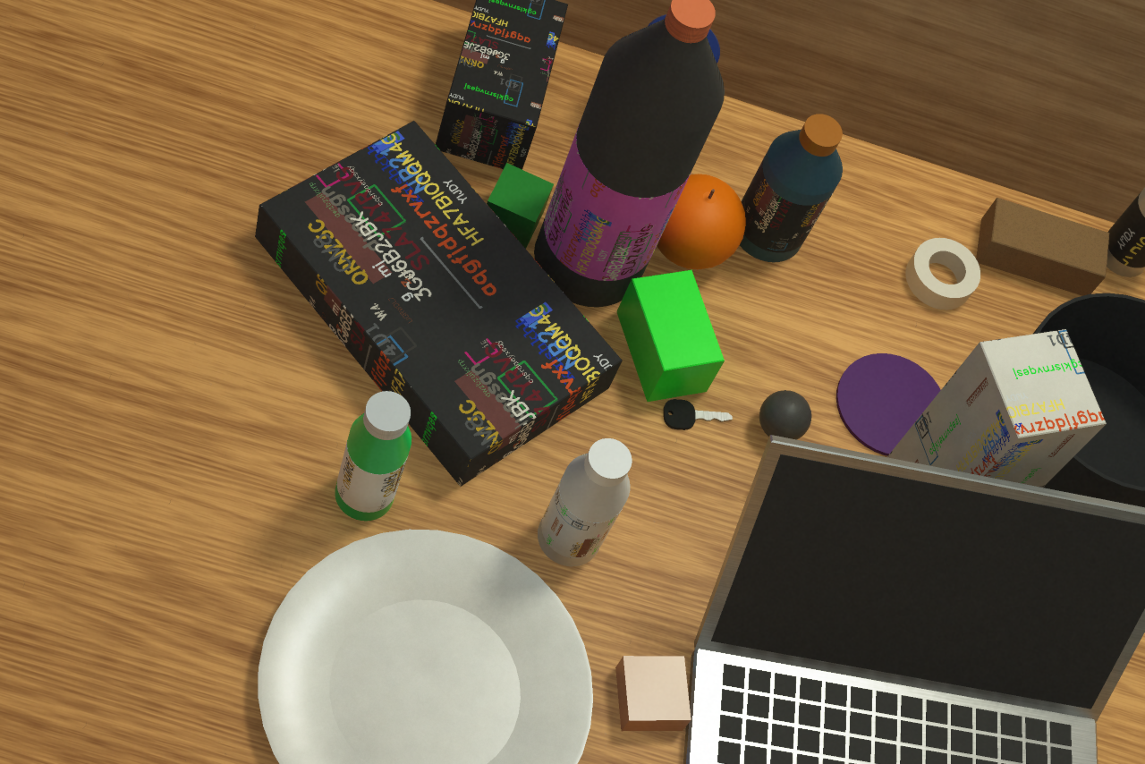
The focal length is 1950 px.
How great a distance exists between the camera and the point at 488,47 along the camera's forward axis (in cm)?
152.9

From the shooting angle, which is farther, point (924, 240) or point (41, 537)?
point (924, 240)

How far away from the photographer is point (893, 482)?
51.20 inches

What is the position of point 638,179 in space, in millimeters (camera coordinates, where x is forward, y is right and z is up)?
(1363, 46, 142)

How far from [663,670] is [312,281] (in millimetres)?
384

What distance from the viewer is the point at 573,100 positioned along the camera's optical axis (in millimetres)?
1607

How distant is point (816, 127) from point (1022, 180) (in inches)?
23.74

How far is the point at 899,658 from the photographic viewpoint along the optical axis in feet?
4.56

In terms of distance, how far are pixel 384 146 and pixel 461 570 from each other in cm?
34.0

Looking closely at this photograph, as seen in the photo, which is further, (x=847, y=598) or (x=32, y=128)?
(x=32, y=128)

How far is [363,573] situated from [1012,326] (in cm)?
58.7

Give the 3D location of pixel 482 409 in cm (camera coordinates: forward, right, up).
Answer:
(139.9, -6.5, -2.0)

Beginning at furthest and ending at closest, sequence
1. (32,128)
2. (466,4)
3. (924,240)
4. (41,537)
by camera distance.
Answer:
(466,4), (924,240), (32,128), (41,537)

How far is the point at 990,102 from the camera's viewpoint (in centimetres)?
191.1

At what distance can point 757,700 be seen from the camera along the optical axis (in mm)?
1374

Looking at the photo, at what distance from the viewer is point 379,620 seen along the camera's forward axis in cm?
135.1

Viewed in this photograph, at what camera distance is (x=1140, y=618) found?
1.37 metres
